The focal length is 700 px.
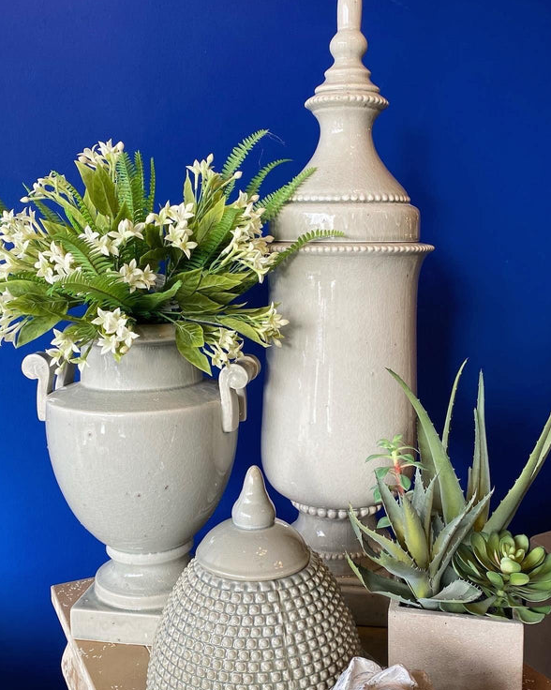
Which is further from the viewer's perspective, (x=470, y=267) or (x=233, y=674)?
(x=470, y=267)

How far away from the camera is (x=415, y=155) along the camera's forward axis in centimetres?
123

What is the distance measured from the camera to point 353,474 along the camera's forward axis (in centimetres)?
84

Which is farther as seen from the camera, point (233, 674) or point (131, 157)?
point (131, 157)

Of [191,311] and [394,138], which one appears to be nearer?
[191,311]

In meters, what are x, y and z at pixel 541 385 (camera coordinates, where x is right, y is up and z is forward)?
(0.54, -0.08, 1.42)

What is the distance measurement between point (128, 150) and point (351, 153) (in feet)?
1.18

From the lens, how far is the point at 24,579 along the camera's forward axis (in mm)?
1072

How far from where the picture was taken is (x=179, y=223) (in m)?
0.72

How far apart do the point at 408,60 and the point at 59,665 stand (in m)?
1.15

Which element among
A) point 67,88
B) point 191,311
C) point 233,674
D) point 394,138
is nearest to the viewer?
point 233,674

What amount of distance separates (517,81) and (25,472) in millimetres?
1091

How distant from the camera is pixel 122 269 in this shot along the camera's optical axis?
696 mm

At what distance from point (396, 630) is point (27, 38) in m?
0.88

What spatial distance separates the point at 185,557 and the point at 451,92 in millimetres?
906

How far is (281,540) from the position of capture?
610 millimetres

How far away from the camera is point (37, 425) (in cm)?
105

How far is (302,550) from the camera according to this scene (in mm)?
622

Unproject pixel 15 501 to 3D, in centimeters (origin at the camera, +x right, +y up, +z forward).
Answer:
(-40, -24, 105)

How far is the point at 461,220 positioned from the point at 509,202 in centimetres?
11

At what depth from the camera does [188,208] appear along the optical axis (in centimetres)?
74

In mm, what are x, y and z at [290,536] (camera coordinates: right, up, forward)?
(13, -171, 621)

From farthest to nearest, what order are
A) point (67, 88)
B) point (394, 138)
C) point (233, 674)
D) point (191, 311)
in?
point (394, 138)
point (67, 88)
point (191, 311)
point (233, 674)
